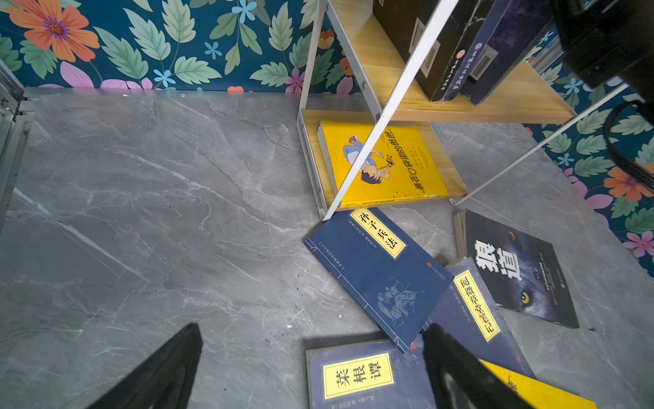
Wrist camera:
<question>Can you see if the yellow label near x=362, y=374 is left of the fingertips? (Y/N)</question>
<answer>N</answer>
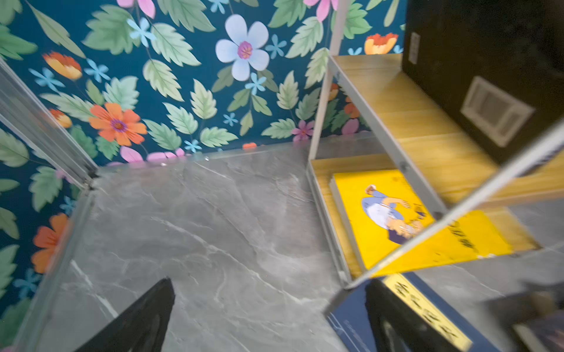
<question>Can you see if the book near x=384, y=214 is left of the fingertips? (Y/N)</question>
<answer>N</answer>
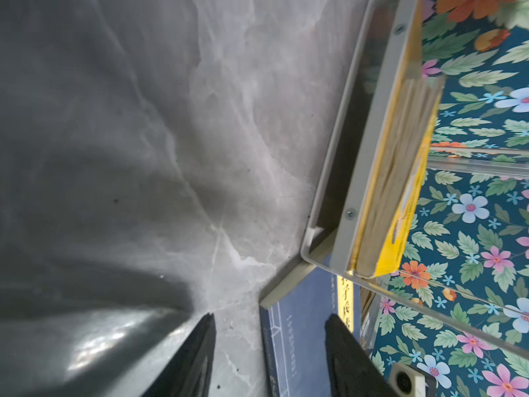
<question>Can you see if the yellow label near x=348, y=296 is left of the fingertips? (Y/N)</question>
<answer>N</answer>
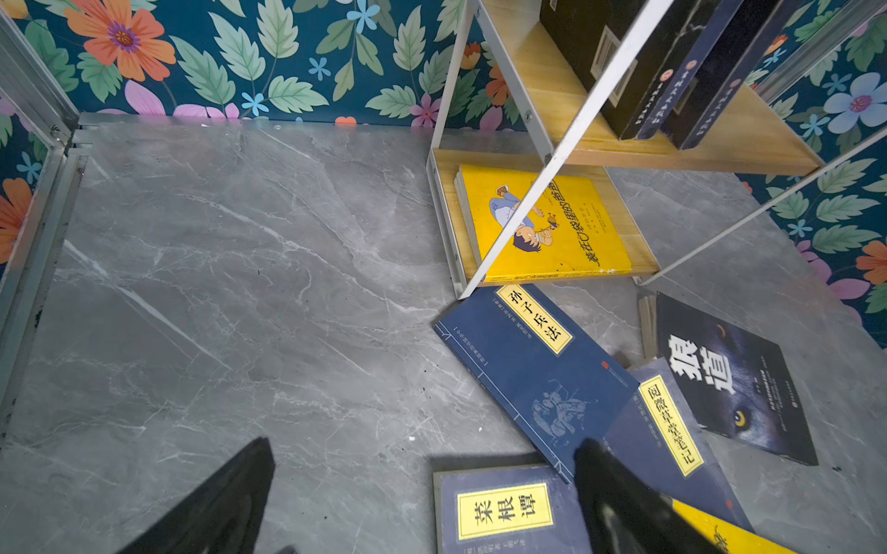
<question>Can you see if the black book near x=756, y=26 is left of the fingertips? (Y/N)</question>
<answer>N</answer>
